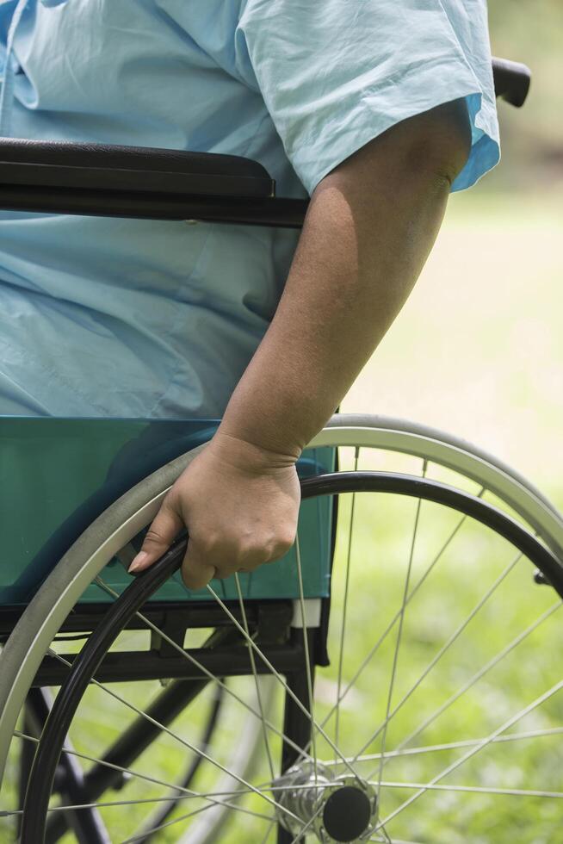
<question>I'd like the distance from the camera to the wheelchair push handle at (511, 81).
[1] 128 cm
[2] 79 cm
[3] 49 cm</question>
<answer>1</answer>
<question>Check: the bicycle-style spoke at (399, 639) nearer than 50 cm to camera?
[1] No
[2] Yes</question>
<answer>1</answer>
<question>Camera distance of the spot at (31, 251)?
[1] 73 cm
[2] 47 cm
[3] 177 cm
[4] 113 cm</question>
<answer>4</answer>
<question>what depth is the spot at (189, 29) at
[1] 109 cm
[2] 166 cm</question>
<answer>1</answer>
